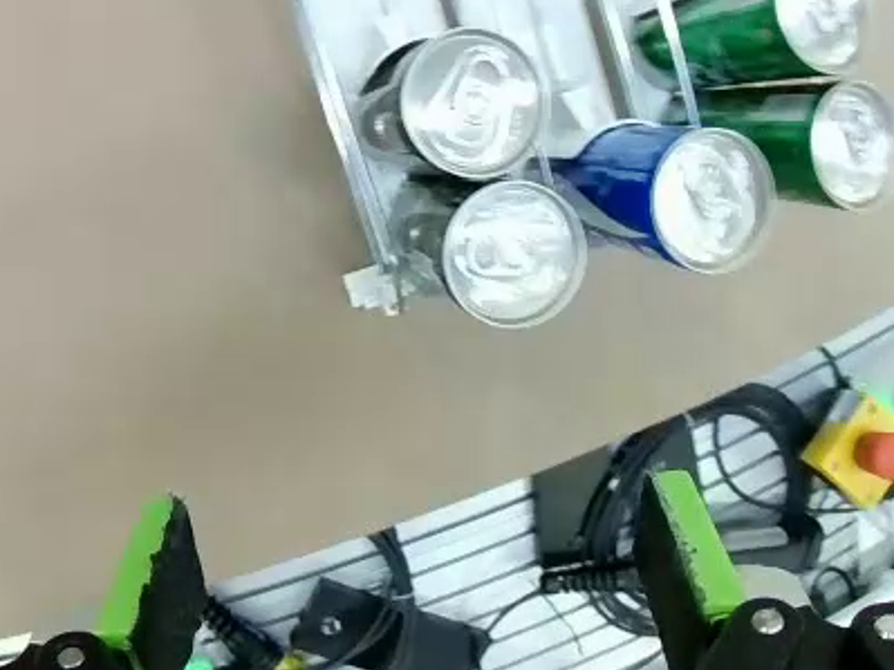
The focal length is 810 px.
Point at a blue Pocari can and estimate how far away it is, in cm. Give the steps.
Pixel: (682, 193)
Endpoints: (656, 257), (667, 127)
Span in the image = sqrt((667 - 656)**2 + (257 - 127)**2) = 130 px
Physical span ~ 4.7 cm
Distance from the camera = focal length * physical span / span in the image = 810 * 4.7 / 130 = 29.3 cm
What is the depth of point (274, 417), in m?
0.412
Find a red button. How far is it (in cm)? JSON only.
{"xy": [881, 451], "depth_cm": 53.7}
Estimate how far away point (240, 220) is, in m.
0.390
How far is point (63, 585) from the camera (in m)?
0.413
